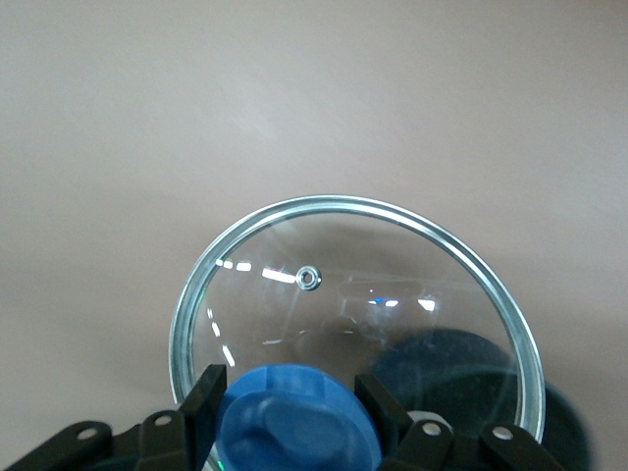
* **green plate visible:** No.
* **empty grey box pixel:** Not in frame.
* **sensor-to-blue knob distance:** 135 millimetres.
